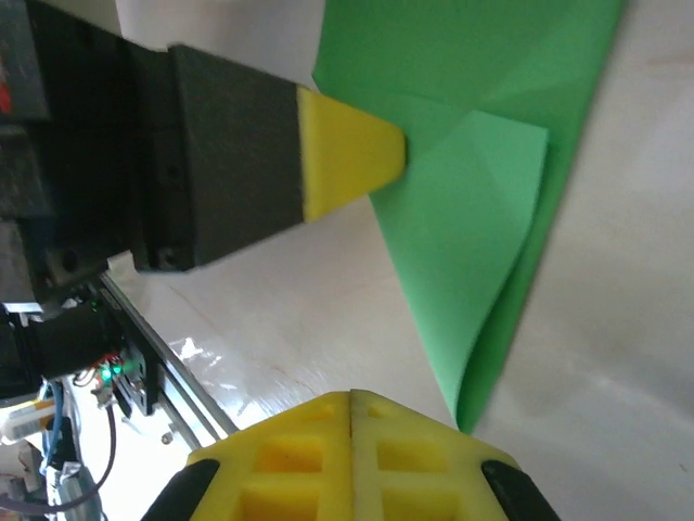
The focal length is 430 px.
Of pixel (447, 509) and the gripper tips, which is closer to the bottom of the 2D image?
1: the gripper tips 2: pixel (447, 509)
2
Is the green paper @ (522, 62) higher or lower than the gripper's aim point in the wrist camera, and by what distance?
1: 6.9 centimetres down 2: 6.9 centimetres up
2
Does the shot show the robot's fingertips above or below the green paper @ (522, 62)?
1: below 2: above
1
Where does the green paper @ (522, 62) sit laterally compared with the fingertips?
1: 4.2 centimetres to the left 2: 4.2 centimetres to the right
2
